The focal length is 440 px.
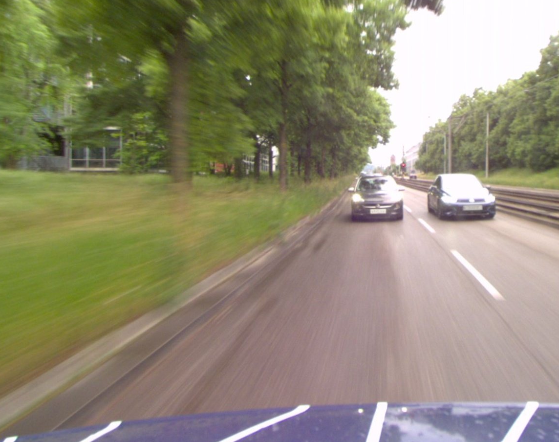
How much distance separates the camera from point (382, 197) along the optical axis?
581 inches

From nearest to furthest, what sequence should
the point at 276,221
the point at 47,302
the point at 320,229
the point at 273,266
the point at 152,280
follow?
the point at 47,302
the point at 152,280
the point at 273,266
the point at 276,221
the point at 320,229

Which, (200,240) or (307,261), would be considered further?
(307,261)

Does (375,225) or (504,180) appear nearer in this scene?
(375,225)

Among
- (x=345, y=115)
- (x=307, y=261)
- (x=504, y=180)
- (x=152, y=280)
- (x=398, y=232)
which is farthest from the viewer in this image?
(x=504, y=180)

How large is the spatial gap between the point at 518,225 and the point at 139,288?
1091cm

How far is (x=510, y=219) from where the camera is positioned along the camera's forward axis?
13.2m

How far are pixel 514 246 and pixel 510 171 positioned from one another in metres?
57.8

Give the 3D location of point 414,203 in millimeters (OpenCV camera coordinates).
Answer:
(6849, -843, 21452)

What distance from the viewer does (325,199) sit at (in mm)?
19365

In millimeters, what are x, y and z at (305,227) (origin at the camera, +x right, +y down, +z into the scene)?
(903, 174, 13263)

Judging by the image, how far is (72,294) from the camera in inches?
170

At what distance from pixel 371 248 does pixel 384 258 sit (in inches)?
65.2

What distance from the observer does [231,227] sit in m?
8.19

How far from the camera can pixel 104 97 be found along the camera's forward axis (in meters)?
22.3

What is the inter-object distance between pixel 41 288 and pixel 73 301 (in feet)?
1.09

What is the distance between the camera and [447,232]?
37.2 feet

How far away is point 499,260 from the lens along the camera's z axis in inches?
298

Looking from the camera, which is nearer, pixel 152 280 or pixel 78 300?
pixel 78 300

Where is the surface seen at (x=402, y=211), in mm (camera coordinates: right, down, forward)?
(5056, -368, 17355)

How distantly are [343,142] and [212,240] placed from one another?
32.0 meters

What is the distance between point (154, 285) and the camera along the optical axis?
17.2 ft

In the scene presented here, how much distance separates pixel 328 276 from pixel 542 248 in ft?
15.2
